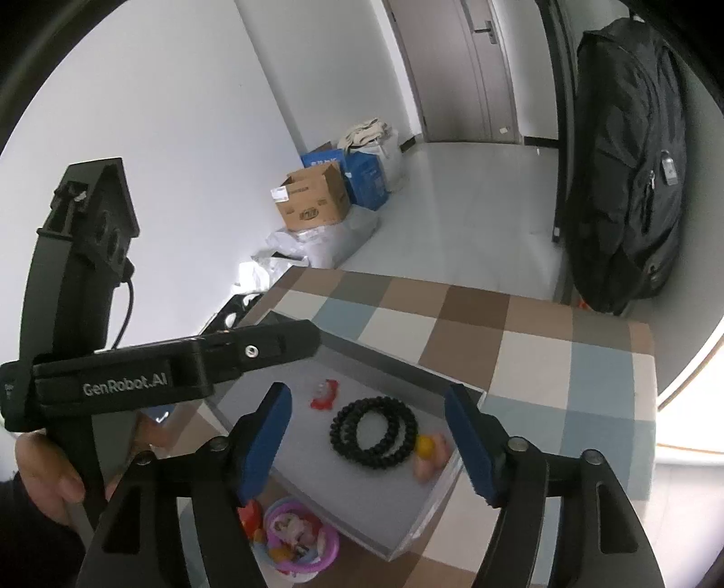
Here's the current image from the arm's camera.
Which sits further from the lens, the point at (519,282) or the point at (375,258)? the point at (375,258)
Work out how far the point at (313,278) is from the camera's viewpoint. 0.351 m
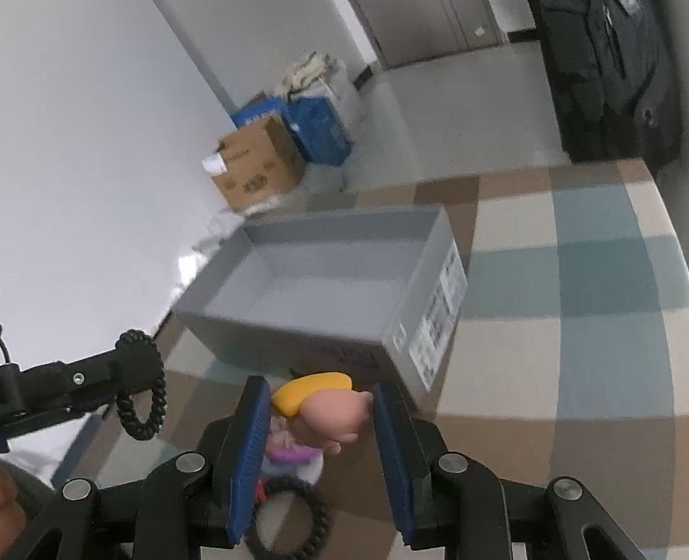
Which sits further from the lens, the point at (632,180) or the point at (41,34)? the point at (41,34)
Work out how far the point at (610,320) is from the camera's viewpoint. 0.179 m
